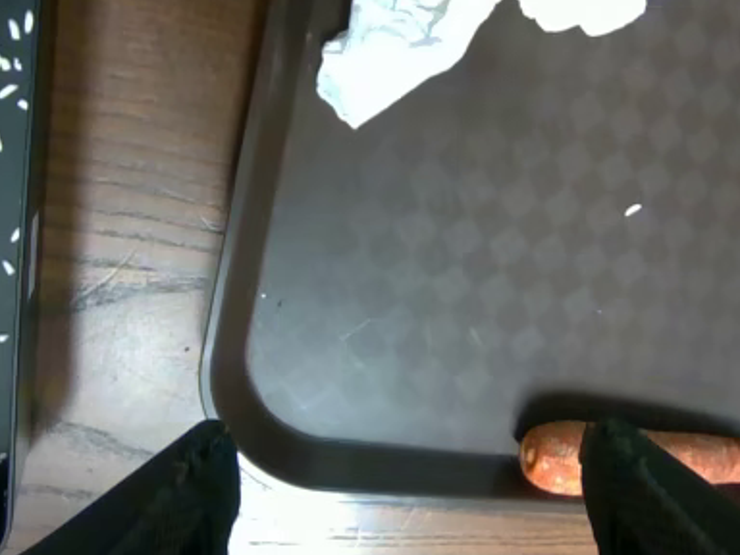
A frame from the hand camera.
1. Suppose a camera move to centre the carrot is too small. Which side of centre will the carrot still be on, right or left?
right
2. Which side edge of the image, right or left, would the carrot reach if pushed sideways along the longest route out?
left
